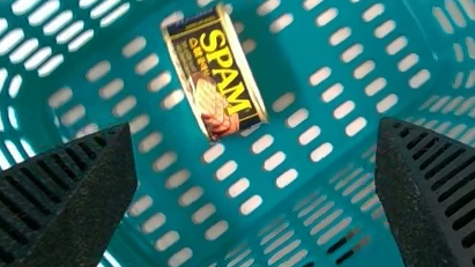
will need to grip the can, how wide is it
[metres]
=> ~0.050 m
From the image, estimate how long the can really is. [metres]
=> ~0.092 m
